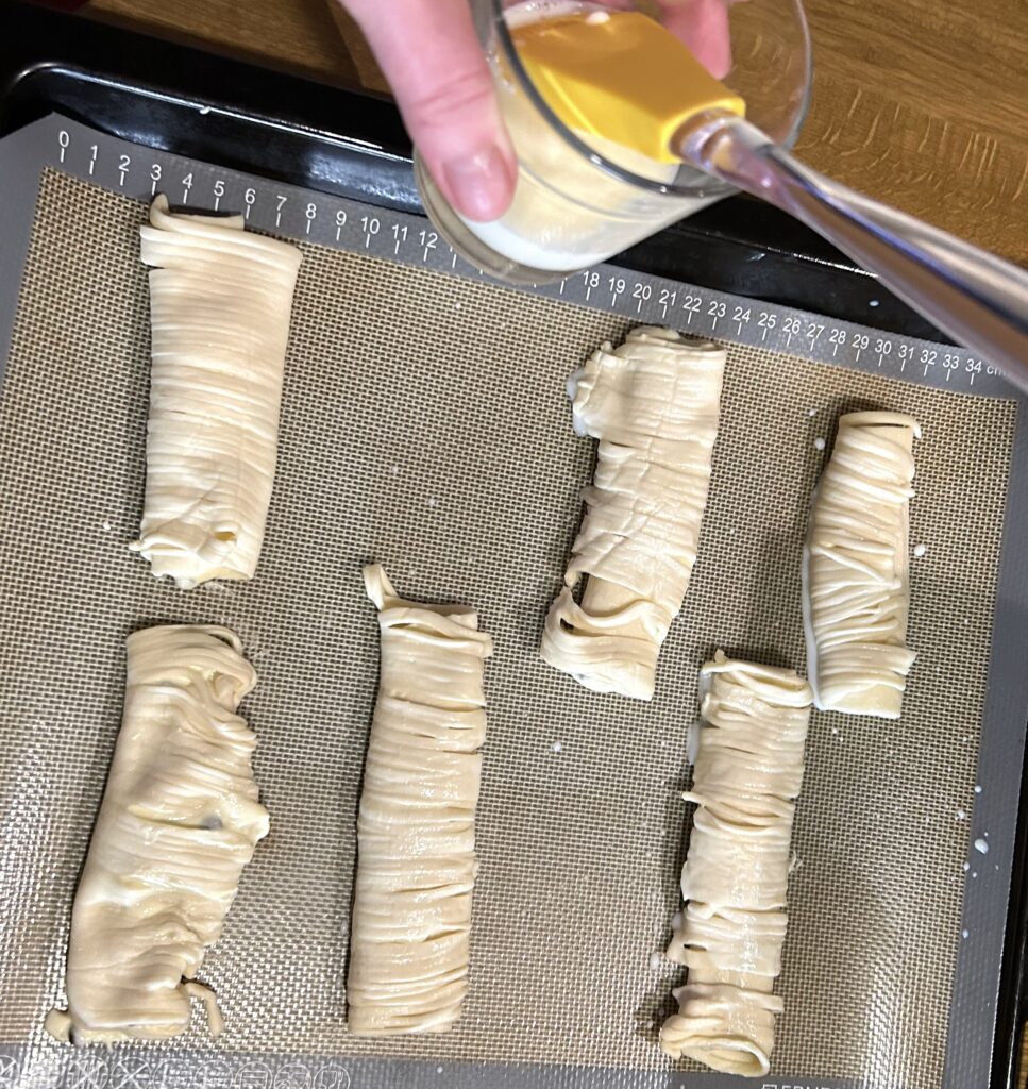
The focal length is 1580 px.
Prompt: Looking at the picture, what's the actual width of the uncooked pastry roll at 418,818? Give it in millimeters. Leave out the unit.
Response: 40

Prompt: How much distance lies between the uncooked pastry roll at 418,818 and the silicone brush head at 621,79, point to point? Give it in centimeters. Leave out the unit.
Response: 27.0

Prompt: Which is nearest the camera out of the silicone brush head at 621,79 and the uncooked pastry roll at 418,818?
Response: silicone brush head

